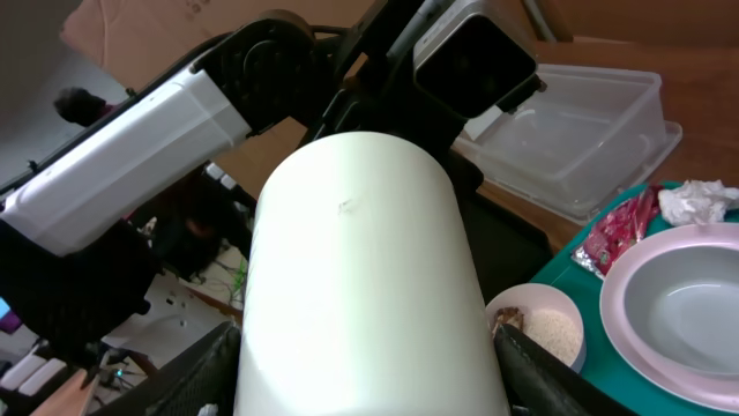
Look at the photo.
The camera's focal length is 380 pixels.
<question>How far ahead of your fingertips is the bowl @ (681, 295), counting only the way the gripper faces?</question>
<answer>9.2 in</answer>
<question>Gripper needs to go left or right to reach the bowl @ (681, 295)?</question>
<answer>Right</answer>
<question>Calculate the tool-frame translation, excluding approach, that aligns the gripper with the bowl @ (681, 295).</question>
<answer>Right 12.5 in, then down 6.5 in</answer>
